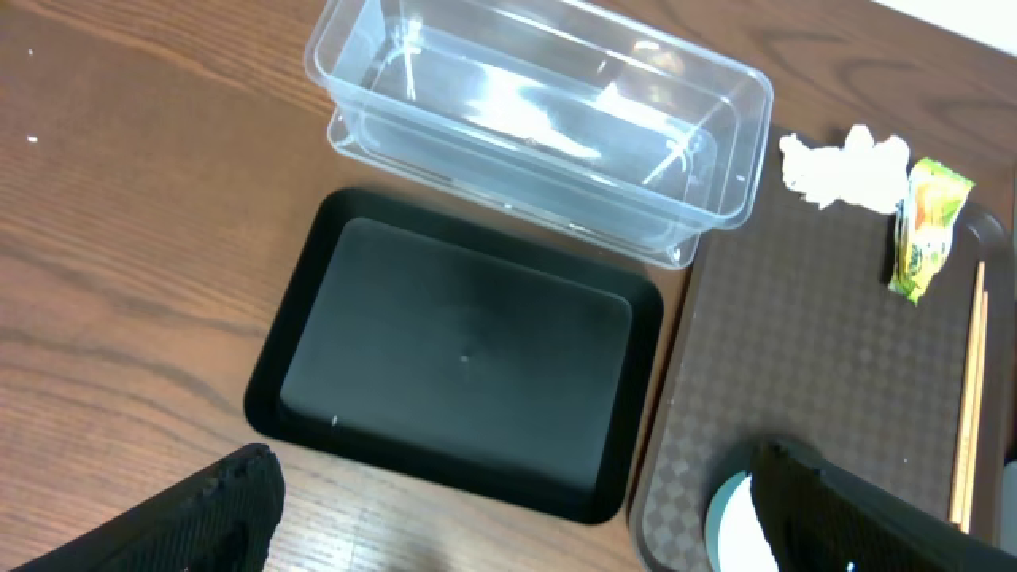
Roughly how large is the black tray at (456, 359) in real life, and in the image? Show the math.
Real size: about 28.2 cm
Opposite edges: (281, 304), (642, 404)
Apparent size = sqrt((642 - 281)^2 + (404 - 304)^2) = 375 px
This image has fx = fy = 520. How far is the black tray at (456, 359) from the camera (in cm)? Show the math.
Distance from the camera = focal length * real size / apparent size = 520 * 28.2 / 375 = 39.1 cm
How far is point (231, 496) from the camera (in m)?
0.08
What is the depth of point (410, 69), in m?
0.45
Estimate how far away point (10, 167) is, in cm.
39.1
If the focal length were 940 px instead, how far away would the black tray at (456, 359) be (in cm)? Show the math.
Distance from the camera = focal length * real size / apparent size = 940 * 28.2 / 375 = 70.7 cm
